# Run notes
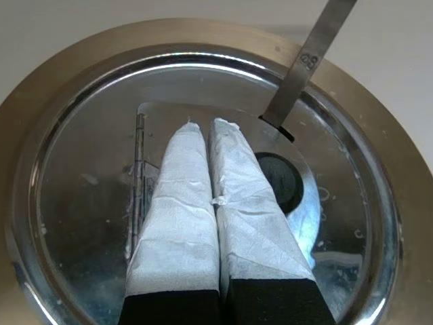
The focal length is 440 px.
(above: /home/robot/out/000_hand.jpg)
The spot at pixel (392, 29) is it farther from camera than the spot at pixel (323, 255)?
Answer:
yes
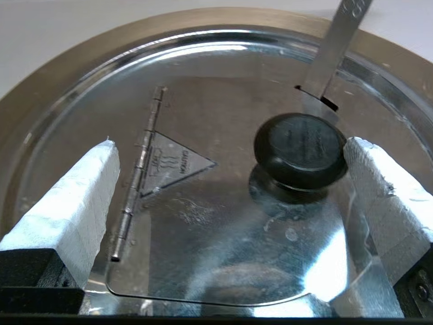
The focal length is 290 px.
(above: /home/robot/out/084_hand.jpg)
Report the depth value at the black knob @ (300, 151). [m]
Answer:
0.134
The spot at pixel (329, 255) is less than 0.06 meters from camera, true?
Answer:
no
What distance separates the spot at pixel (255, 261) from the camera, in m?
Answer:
0.125
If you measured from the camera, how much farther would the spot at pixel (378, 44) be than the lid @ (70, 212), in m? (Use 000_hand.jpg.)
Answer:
0.136
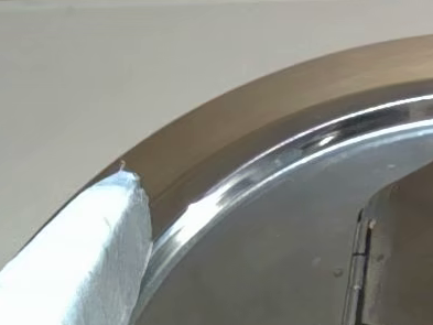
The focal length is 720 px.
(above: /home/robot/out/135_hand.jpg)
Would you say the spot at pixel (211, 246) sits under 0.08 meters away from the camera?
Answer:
no
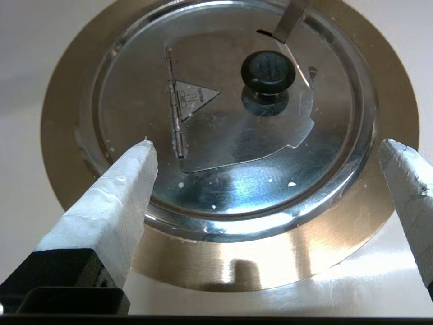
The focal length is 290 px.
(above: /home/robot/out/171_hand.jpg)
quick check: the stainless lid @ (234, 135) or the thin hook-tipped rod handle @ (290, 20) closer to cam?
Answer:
stainless lid
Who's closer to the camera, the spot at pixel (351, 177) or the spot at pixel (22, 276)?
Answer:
spot at pixel (22, 276)
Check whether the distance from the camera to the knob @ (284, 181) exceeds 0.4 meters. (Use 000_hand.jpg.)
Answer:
no
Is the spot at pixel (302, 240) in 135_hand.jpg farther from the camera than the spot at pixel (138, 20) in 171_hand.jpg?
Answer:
no
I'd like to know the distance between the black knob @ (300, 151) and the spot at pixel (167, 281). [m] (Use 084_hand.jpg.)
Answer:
0.081
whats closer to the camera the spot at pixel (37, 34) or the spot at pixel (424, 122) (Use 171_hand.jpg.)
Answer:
spot at pixel (424, 122)
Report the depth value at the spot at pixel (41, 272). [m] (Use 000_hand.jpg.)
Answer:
0.232
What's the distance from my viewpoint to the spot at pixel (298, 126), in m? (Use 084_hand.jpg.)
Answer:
0.141
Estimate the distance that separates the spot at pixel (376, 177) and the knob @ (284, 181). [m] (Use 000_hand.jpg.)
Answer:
0.078
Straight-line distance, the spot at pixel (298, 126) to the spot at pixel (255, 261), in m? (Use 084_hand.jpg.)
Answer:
0.066
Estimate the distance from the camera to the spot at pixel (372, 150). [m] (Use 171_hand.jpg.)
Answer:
0.216
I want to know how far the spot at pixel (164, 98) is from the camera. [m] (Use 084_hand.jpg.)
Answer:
0.180
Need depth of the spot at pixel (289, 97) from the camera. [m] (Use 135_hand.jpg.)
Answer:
0.224
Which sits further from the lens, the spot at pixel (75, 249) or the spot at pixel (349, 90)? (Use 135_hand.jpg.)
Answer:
spot at pixel (349, 90)
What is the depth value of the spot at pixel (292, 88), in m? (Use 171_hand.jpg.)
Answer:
0.241
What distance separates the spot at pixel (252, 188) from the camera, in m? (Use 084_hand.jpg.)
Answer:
0.144
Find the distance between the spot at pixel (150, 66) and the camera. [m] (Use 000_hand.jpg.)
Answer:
0.324
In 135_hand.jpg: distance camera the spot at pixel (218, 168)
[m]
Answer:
0.207
